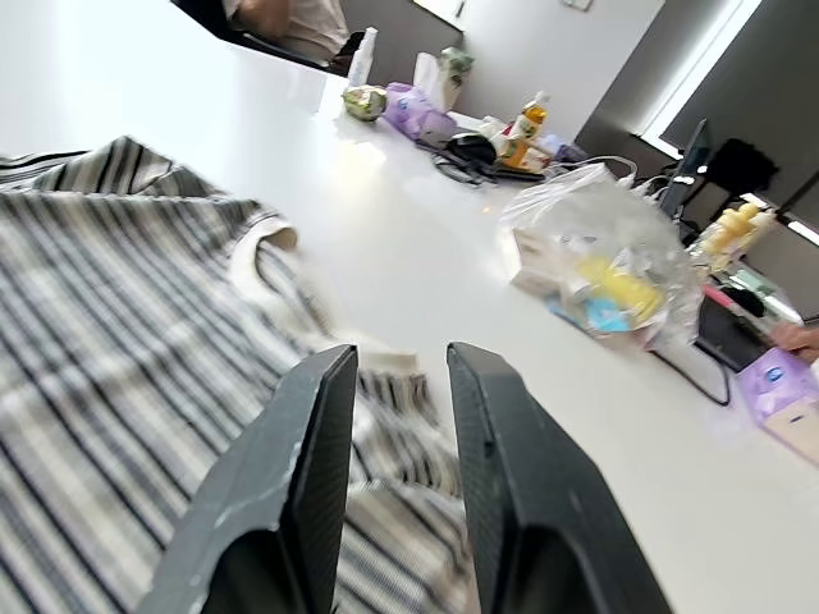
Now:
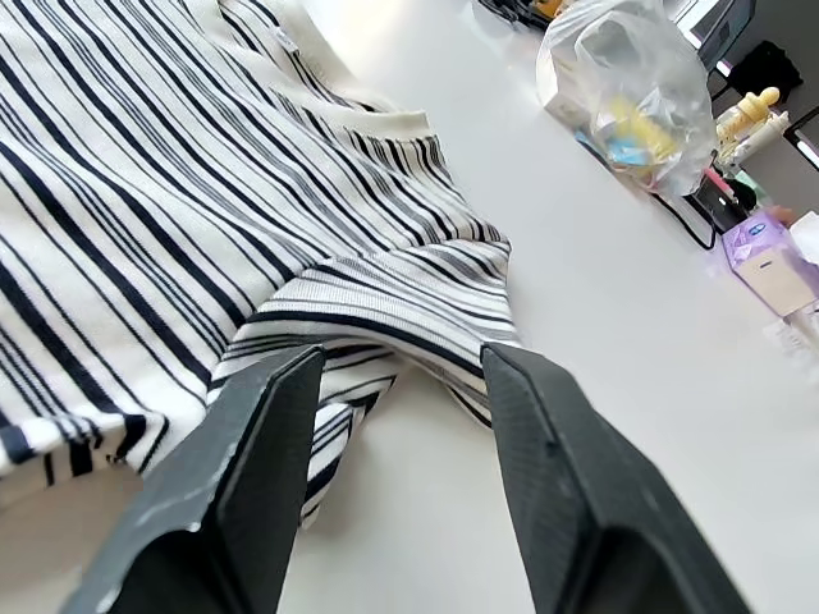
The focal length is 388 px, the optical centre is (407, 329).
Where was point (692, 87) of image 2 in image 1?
[664, 243]
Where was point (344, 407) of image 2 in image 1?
out of view
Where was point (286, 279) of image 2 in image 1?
out of view
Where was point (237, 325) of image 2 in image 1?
out of view
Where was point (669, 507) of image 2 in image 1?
on the gripper
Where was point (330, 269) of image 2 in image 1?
out of view
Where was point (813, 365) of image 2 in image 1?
out of view
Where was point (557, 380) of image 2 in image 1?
on the gripper
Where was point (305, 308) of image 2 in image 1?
out of view
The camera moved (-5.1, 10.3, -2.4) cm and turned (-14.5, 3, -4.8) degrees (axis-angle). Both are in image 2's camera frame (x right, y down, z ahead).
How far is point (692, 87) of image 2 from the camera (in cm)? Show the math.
In image 1: (664, 243)
Lens distortion: small
Without the rotation = (664, 243) rotated by (14.5, -3, 4.8) degrees = (667, 160)
Disparity in y = 160 - 87 = 73 px
Pixels from centre = 160 - 329 = -169 px
Depth = (focal length * move down - pixels from centre * move ahead) / disparity = (388 * 10.3 - (-169) * (-2.4)) / 73 = (3996.4 - 405.6) / 73 = 3590.8 / 73 = 49.2 cm
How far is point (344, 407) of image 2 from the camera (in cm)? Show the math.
In image 1: out of view, so can't triangulate
Depth by eye ≈ 12.5 cm
